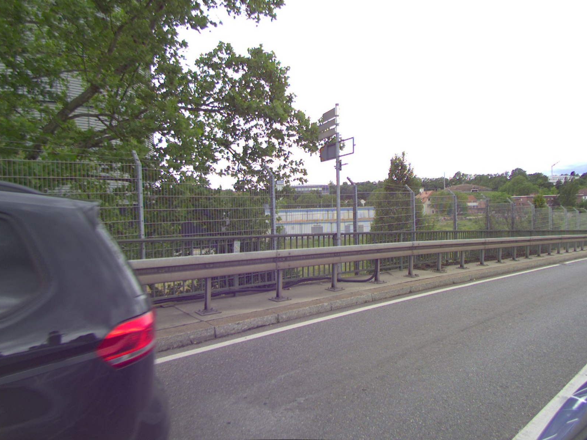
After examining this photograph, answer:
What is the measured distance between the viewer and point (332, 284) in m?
29.5

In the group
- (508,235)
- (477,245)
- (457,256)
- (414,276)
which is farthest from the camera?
(508,235)

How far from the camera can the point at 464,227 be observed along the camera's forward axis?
12.2 metres

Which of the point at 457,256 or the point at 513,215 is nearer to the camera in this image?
the point at 457,256

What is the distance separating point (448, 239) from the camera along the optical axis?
36.5 feet

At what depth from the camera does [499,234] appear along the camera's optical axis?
13.6 m

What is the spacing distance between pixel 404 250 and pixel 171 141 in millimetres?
5465

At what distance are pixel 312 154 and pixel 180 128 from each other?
4.49m

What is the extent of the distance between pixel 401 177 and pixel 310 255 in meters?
9.11

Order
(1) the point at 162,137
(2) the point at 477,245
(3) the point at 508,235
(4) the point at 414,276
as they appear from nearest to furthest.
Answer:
1. (1) the point at 162,137
2. (4) the point at 414,276
3. (2) the point at 477,245
4. (3) the point at 508,235

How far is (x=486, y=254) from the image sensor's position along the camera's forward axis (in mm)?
11231

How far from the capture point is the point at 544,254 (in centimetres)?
1455

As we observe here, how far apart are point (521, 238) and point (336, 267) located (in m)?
9.26

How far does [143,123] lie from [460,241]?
27.7ft

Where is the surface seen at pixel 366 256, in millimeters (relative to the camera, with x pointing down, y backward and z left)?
(697, -7320, -1457)

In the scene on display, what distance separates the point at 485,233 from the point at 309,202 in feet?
27.6

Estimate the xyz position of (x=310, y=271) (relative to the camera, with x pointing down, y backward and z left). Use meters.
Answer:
(0.99, -7.32, -0.35)

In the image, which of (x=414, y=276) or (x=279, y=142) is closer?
(x=414, y=276)

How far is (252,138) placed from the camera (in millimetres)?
9927

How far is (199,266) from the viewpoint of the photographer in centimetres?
502

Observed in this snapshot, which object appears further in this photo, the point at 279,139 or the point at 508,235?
the point at 508,235

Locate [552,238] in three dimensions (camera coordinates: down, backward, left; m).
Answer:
(0.72, -15.11, -10.65)

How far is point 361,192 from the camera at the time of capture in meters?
8.78
